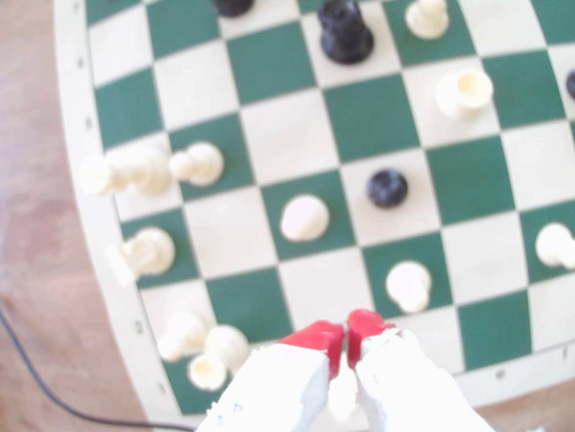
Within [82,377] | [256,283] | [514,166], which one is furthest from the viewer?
[82,377]

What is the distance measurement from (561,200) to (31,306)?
29.1 cm

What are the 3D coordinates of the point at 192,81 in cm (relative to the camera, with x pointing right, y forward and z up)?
(-4.5, 22.2, 6.4)

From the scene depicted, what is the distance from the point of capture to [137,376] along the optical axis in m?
0.24

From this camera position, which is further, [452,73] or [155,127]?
[155,127]

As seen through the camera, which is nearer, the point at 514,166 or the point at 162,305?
the point at 514,166

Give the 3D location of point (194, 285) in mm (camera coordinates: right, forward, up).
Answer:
(-44, 230, -33)

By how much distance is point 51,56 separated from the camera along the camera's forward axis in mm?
235

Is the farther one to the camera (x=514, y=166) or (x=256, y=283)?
(x=256, y=283)

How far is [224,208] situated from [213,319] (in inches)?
2.12

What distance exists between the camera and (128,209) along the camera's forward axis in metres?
0.23

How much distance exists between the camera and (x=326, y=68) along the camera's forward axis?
21.1cm

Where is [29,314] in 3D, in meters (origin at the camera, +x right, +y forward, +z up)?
(-0.155, 0.252, -0.058)

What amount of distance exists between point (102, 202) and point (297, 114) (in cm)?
10.7

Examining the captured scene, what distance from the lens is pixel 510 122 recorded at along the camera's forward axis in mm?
199

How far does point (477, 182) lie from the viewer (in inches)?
8.03

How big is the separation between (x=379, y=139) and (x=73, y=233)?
0.16m

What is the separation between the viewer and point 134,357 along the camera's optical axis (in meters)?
0.24

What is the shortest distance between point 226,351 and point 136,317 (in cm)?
5.6

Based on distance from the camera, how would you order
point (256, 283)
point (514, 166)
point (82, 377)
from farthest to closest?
point (82, 377), point (256, 283), point (514, 166)

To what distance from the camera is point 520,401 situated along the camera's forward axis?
20.9 cm

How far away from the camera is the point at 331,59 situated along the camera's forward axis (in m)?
0.21

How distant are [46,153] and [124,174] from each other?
8.5 centimetres
